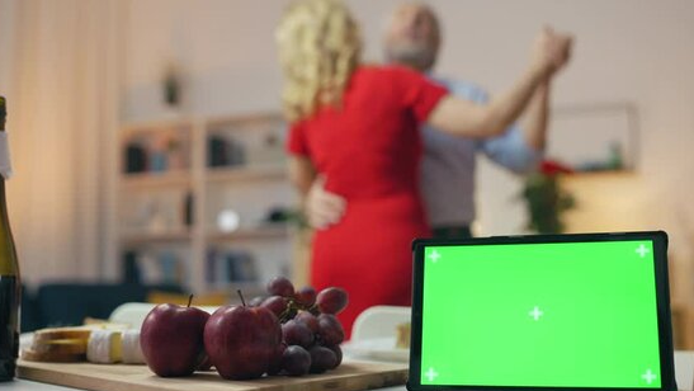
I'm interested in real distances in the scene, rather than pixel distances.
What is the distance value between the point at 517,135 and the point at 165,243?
4.12 metres

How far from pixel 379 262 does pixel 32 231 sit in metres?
3.75

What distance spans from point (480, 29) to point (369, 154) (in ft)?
11.6

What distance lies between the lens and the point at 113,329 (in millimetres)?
1147

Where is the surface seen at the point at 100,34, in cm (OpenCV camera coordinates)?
(-170, -111, 622)

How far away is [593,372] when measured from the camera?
0.85 meters

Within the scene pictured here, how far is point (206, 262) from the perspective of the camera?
6024 millimetres

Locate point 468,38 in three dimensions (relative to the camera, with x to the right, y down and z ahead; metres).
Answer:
(0.76, -0.97, 5.61)

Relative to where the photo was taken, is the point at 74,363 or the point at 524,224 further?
the point at 524,224

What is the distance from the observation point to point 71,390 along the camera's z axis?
37.0 inches

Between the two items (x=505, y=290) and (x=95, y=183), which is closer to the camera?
(x=505, y=290)

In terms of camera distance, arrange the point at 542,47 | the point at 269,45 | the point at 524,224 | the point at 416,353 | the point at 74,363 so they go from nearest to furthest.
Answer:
the point at 416,353
the point at 74,363
the point at 542,47
the point at 524,224
the point at 269,45

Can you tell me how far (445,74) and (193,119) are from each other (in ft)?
5.74

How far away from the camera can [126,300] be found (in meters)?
4.56

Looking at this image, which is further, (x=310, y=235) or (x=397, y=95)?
(x=310, y=235)

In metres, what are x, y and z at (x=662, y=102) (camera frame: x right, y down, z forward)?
(1.77, -0.52, 5.10)

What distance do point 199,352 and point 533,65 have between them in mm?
1419

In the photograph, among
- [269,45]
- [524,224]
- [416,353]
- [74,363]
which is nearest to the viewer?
[416,353]

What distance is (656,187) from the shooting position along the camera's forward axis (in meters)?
5.05

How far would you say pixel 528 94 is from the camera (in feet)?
7.13

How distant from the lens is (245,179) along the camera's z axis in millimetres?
6140

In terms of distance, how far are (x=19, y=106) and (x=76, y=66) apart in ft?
2.11

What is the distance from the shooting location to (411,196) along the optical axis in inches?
91.4
